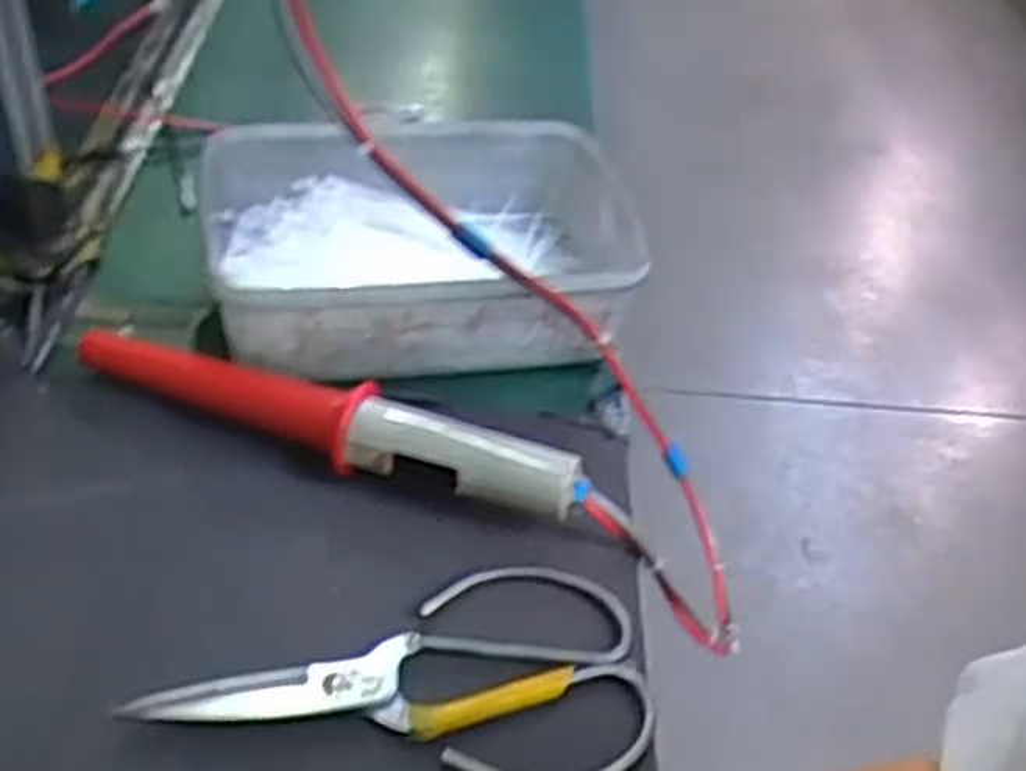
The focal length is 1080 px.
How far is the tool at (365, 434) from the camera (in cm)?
50.6
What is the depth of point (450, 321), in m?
0.554
